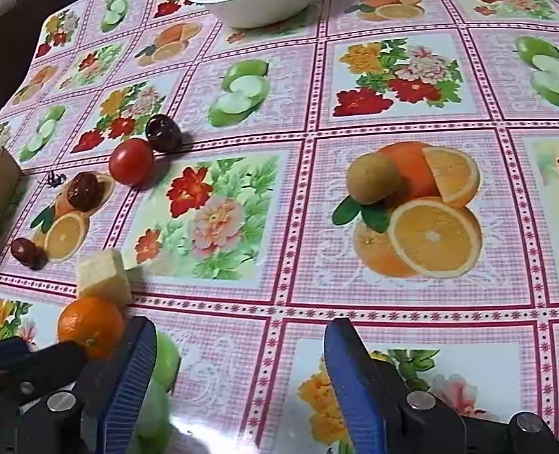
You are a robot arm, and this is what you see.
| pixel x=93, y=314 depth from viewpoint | 17.1 cm |
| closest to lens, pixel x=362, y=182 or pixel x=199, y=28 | Pixel x=362, y=182 |
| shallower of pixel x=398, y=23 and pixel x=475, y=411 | Pixel x=475, y=411 |
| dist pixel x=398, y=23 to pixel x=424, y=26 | 2.4 cm |
